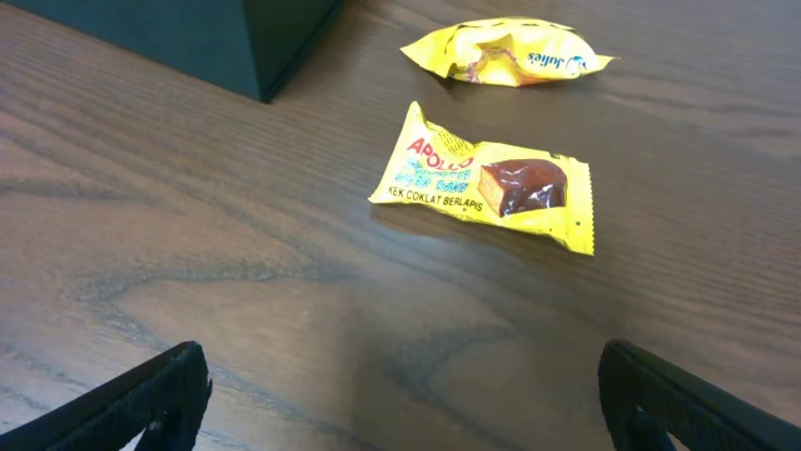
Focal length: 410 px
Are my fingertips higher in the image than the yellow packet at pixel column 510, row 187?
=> no
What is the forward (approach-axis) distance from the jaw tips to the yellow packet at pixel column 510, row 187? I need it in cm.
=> 11.3 centimetres
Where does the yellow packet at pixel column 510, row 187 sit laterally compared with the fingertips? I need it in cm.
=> right by 5.4 centimetres
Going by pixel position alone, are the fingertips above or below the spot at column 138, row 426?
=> above
